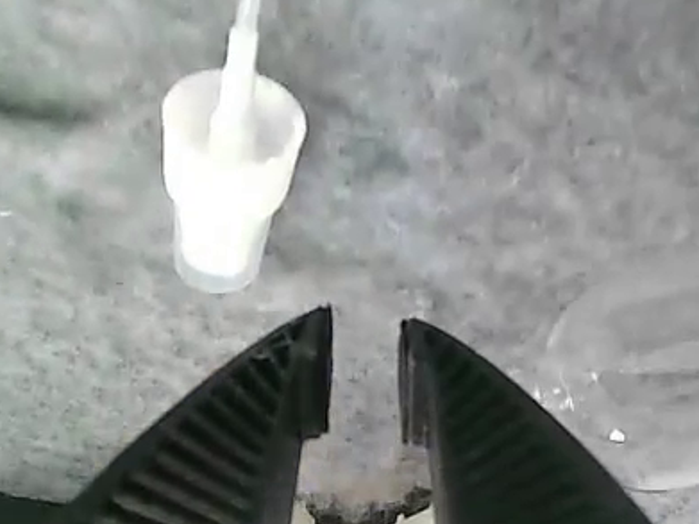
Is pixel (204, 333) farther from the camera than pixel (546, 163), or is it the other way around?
pixel (204, 333)
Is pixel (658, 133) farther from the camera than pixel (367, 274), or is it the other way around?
pixel (367, 274)
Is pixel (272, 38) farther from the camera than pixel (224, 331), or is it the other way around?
pixel (224, 331)
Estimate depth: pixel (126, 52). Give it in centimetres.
roughly 14.9 centimeters
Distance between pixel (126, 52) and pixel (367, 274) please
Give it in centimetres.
roughly 6.8 centimeters
